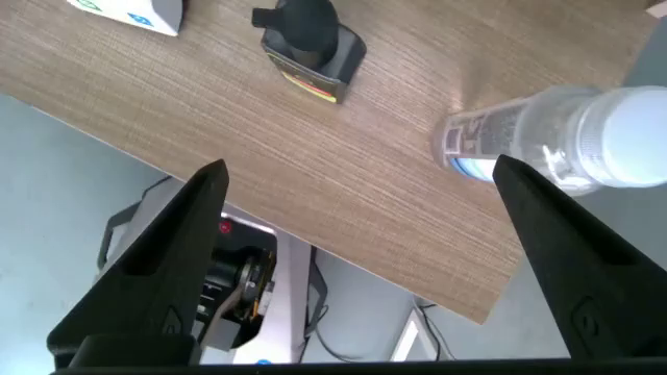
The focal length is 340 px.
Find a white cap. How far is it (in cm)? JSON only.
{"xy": [621, 134], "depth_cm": 13.0}
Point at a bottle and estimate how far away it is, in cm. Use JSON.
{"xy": [587, 133], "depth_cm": 13.8}
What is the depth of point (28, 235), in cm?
114.3
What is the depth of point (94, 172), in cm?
112.9
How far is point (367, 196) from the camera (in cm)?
33.1
